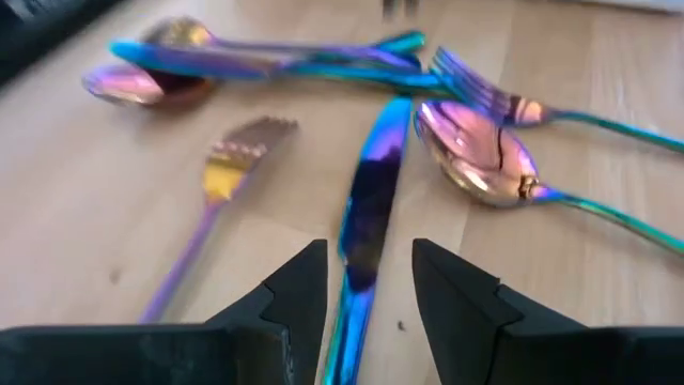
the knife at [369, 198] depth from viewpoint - 15.1 cm
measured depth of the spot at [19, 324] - 13.8 cm
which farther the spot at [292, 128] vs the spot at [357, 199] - The spot at [292, 128]
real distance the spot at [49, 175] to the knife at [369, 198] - 17.1 cm
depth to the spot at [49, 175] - 18.2 cm
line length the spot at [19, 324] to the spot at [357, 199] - 14.6 cm
